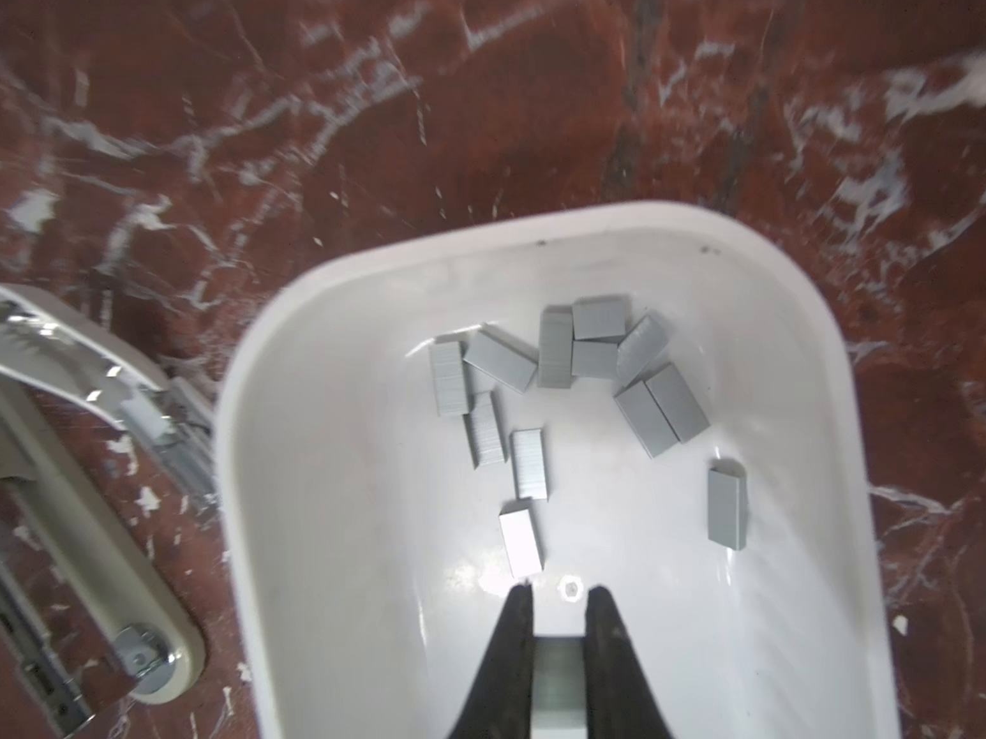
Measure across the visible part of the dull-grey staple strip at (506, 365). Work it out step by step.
Physical span ≈ 2.6 cm
Opposite edges: (470, 344), (530, 379)
Apparent span = √((530 - 470)² + (379 - 344)²) = 69 px
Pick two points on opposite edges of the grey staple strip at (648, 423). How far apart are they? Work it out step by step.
Physical span ≈ 2.6 cm
Opposite edges: (627, 389), (664, 450)
Apparent span = √((664 - 627)² + (450 - 389)²) = 71 px
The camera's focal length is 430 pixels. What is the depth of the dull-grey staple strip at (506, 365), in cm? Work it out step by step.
Depth = focal length · physical span / apparent span = 430 · 2.6 / 69 = 16.2 cm
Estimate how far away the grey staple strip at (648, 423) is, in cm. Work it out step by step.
Depth = focal length · physical span / apparent span = 430 · 2.6 / 71 = 15.7 cm
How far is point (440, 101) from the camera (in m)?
0.171
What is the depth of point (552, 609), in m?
0.175
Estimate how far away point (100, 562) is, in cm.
18.1
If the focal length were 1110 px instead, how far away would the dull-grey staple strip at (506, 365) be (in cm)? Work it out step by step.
Depth = focal length · physical span / apparent span = 1110 · 2.6 / 69 = 41.8 cm
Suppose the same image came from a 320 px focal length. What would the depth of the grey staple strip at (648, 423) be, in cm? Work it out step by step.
Depth = focal length · physical span / apparent span = 320 · 2.6 / 71 = 11.7 cm
